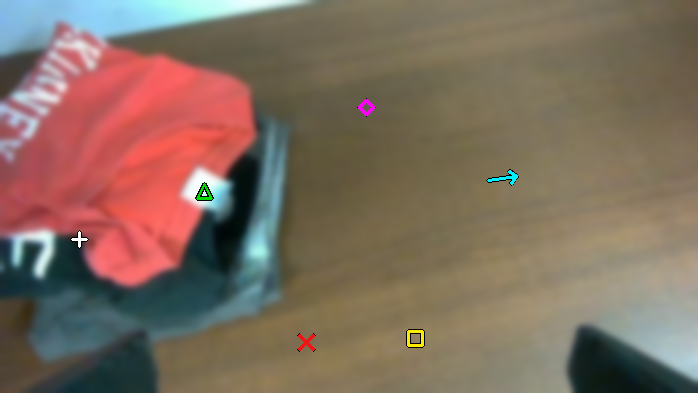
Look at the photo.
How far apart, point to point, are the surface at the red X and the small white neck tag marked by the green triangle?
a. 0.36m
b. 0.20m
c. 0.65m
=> b
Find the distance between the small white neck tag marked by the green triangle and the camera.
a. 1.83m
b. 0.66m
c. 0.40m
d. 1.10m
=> c
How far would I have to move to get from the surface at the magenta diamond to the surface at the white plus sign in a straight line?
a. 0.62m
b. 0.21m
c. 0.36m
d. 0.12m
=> c
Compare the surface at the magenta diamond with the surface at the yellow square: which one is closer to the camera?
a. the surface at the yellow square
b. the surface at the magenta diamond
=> a
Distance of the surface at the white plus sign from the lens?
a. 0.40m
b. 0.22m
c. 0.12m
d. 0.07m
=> a
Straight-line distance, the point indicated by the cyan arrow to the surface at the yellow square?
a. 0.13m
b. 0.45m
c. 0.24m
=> c
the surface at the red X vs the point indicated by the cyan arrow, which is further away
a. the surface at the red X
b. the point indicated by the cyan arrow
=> b
